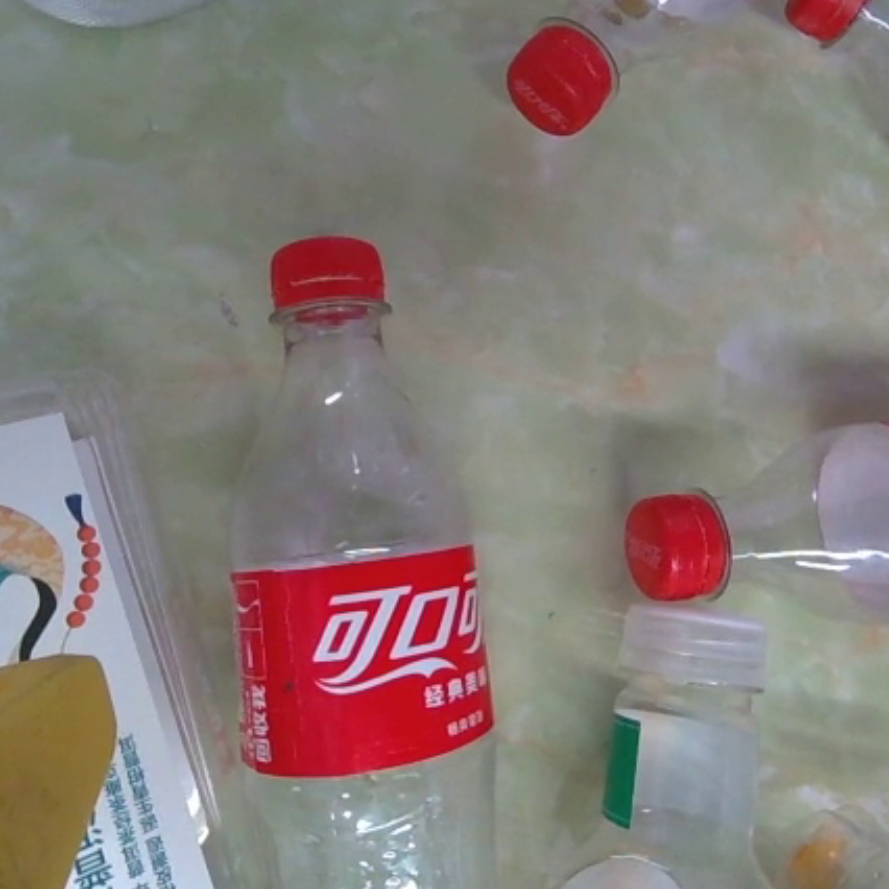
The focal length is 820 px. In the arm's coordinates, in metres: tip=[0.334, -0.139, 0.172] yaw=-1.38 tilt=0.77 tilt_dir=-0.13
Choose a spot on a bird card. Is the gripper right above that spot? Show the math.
Bird card: at (21, 606)
Going straight down, the gripper lands at: (386, 610)
Error right in the picture ≈ -0.073 m
Error up in the picture ≈ 0.001 m
Picture right, in the arm's axes = (cos(yaw), sin(yaw)) = (cos(-1.38), sin(-1.38)) = (0.190, -0.982)
Picture up, in the arm's axes = (-sin(yaw), cos(yaw)) = (0.982, 0.190)
Move = error right * picture right + error up * picture up = -0.073 * (0.190, -0.982) + 0.001 * (0.982, 0.190) = (-0.013, 0.072) m
Goal = tip + move = (0.334, -0.139) + (-0.013, 0.072) = (0.321, -0.067) m
Distance to move = sqrt((-0.013)^2 + 0.072^2) = 0.073 m
Lined up (within 0.02 m)? 0.073 >= 0.02, so no
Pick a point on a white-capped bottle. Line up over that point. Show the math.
White-capped bottle: at (687, 731)
Going straight down, the gripper lands at: (386, 610)
Error right in the picture ≈ 0.087 m
Error up in the picture ≈ -0.033 m
Picture right, in the arm's axes = (cos(yaw), sin(yaw)) = (cos(-1.38), sin(-1.38)) = (0.190, -0.982)
Picture up, in the arm's axes = (-sin(yaw), cos(yaw)) = (0.982, 0.190)
Move = error right * picture right + error up * picture up = 0.087 * (0.190, -0.982) + (-0.033) * (0.982, 0.190) = (-0.016, -0.092) m
Goal = tip + move = (0.334, -0.139) + (-0.016, -0.092) = (0.318, -0.231) m
Distance to move = sqrt((-0.016)^2 + (-0.092)^2) = 0.093 m
Lined up before moving (within 0.02 m)? 0.093 >= 0.02, so no
